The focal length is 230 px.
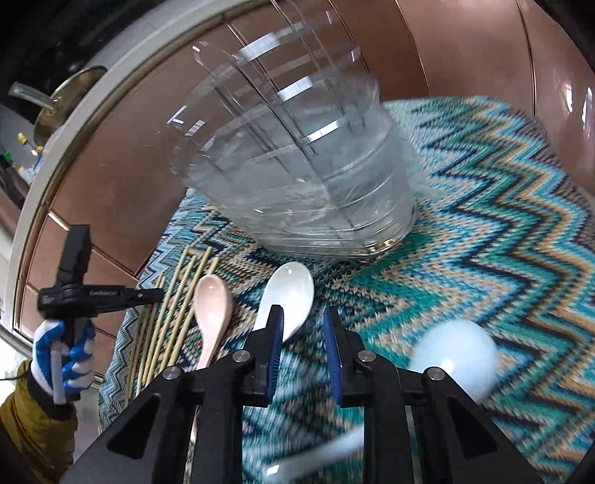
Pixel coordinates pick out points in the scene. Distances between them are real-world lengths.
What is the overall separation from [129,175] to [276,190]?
460 mm

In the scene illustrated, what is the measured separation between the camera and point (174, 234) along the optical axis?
350 mm

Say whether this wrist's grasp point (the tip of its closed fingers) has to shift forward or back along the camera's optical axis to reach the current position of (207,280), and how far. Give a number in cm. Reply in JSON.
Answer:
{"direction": "forward", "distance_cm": 5.7}

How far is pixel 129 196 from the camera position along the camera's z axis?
15.33 inches

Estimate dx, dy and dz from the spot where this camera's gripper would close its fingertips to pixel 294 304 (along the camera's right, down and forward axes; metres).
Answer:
(-0.006, -0.003, 0.018)

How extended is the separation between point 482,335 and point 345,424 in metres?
0.086

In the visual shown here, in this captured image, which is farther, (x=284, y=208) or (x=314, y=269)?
(x=314, y=269)

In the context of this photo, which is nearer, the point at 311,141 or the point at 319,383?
the point at 311,141

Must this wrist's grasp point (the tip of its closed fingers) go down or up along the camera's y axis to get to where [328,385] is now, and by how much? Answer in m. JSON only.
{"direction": "down", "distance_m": 0.040}

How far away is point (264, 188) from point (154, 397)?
103 mm

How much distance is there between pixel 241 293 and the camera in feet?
0.635

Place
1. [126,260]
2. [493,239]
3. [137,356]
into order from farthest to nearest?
[126,260], [137,356], [493,239]

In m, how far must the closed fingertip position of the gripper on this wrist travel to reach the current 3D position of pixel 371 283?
0.047

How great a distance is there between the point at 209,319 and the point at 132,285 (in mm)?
488

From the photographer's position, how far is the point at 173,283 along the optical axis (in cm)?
26.2

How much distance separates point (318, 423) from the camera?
10.6 centimetres

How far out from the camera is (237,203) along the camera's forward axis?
13.4 centimetres

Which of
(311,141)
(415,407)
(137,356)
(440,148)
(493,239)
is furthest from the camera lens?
(137,356)

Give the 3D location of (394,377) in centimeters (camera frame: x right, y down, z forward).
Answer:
(3.0, 4.1, 6.3)

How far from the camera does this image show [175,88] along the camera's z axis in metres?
0.321

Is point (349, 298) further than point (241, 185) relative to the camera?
Yes

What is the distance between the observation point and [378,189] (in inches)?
4.18

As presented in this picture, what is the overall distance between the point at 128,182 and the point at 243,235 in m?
0.367

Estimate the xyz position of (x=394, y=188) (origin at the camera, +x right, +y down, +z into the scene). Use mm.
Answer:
(48, -34, 110)

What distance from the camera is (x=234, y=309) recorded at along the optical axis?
0.186 metres

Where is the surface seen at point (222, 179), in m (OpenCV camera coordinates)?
(-0.045, -0.042, 0.119)

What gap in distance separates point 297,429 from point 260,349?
7.3 centimetres
